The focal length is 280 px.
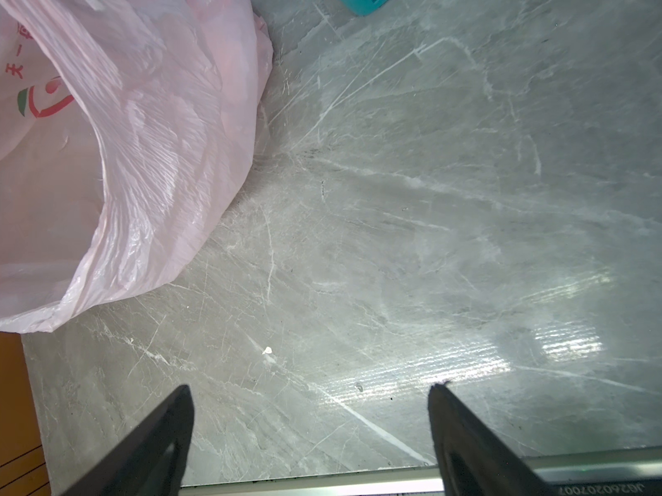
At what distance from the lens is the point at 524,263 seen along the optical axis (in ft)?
0.684

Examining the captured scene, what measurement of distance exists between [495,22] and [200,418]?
476mm

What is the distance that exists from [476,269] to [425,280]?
3.7 cm

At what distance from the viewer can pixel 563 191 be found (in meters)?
0.198

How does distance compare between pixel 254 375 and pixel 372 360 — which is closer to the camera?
pixel 372 360

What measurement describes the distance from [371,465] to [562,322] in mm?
192

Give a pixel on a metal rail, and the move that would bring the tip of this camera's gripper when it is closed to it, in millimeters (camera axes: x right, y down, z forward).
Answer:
[351, 476], offset (27, 153, 174)

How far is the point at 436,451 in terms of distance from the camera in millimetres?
94

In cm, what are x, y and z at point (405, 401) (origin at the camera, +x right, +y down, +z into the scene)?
(6.2, 12.2, 24.6)

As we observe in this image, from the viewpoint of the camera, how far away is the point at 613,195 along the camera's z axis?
0.189 meters

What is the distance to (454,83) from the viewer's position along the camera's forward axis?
21.8 centimetres

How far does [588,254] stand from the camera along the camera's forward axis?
19.5cm

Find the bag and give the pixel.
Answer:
(72, 172)

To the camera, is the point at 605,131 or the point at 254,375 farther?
the point at 254,375

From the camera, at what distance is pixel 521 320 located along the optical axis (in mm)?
211

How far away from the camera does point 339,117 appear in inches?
10.06

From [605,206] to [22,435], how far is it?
994 millimetres

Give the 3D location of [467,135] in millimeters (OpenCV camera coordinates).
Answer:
(102, -80, 217)

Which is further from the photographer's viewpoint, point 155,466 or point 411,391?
point 411,391
